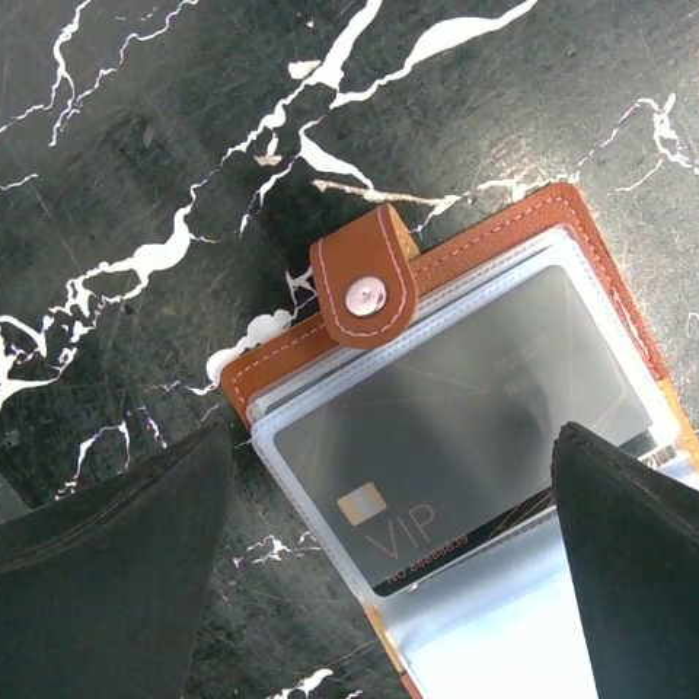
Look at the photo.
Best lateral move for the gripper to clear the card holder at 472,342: left.
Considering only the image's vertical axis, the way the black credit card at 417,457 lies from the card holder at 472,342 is down.
